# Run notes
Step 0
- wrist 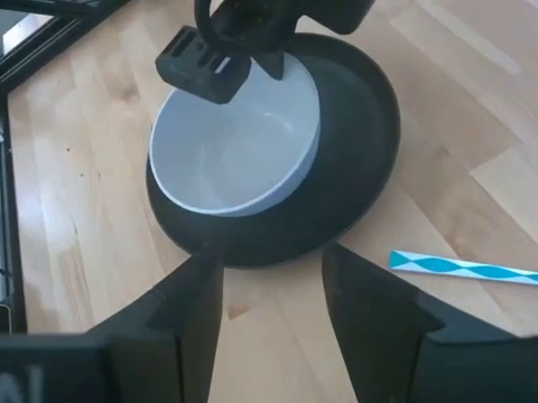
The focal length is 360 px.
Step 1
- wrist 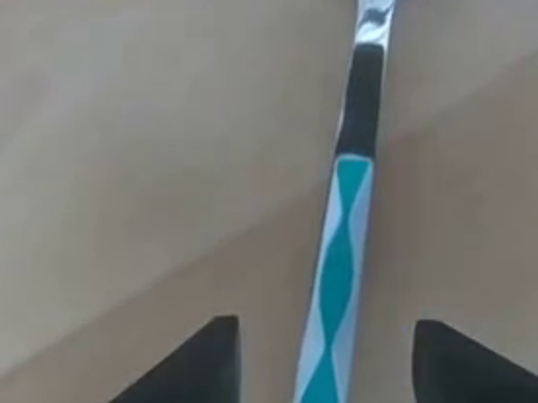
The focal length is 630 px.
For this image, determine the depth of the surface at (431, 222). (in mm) The depth is 120 mm.
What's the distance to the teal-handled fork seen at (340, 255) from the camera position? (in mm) The depth is 118 mm.
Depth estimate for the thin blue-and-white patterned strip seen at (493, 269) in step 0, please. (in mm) It's about 269 mm away.
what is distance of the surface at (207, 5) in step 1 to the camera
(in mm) Roughly 117 mm.
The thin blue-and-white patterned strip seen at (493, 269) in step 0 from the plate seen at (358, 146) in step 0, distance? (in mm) About 144 mm apart.
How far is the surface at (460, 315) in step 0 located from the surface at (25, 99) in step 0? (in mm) I get 710 mm.
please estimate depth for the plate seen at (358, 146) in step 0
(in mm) Depth: 334 mm.
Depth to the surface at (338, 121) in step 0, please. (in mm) Roughly 352 mm.
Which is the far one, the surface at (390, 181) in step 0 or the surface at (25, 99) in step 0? The more distant is the surface at (25, 99) in step 0.
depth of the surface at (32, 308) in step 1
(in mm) The surface at (32, 308) in step 1 sits about 135 mm away.
